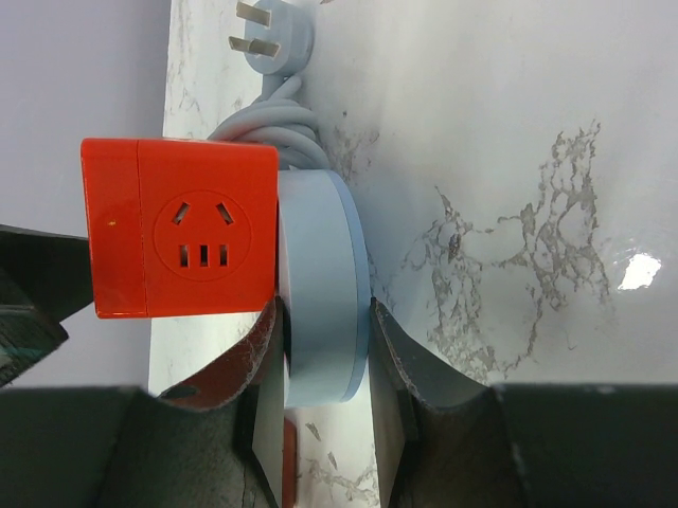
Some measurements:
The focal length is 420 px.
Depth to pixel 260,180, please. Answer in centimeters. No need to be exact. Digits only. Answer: 14
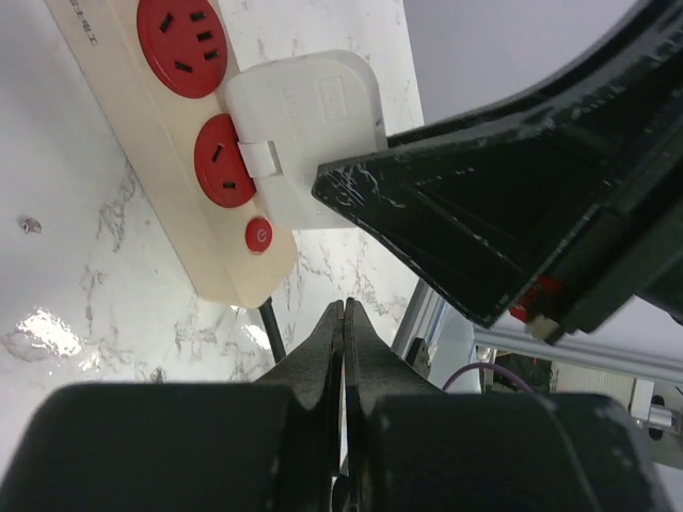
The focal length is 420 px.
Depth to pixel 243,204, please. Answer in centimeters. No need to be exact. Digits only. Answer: 17
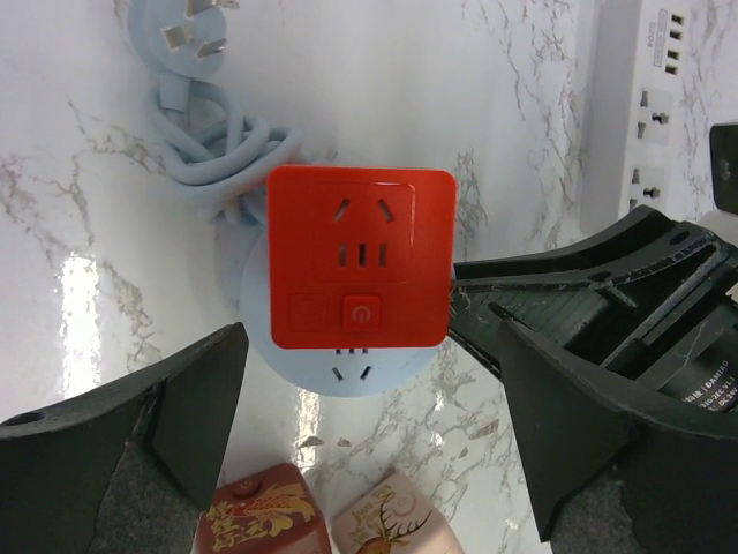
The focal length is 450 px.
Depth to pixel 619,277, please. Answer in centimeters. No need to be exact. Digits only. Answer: 18
